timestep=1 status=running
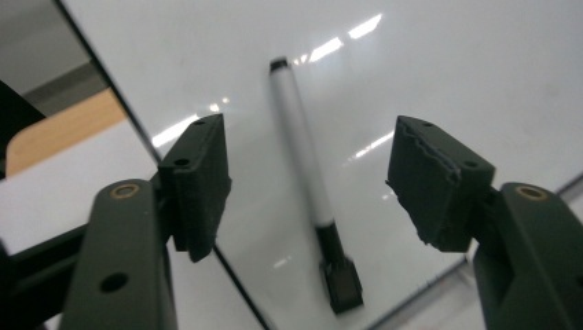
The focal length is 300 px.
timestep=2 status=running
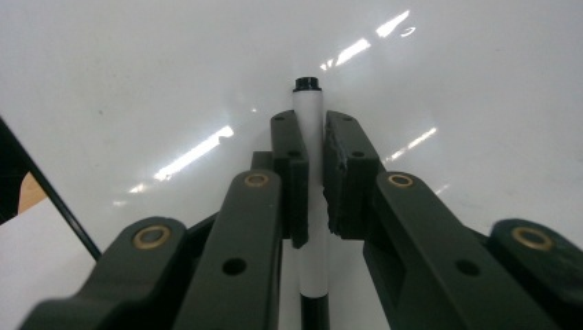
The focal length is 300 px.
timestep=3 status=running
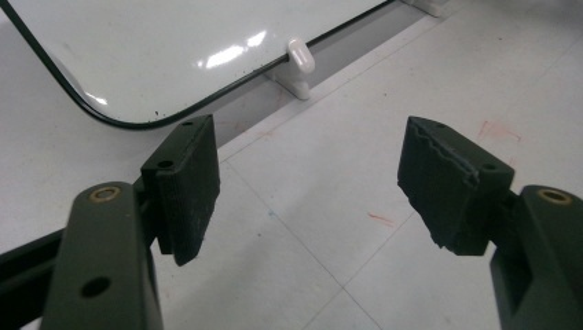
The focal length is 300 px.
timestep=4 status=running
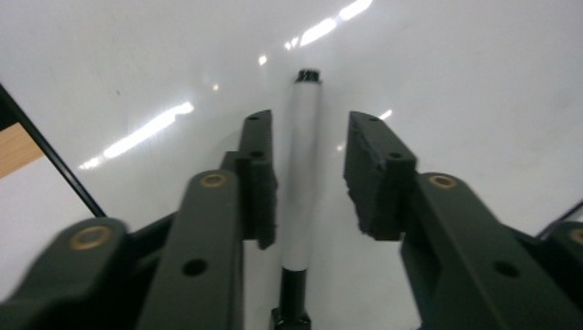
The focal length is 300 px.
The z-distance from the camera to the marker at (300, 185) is 11.3 cm.
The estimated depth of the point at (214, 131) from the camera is 11.3 cm.
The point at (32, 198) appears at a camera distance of 20.5 cm.
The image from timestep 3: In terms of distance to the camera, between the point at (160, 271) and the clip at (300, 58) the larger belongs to the clip at (300, 58).
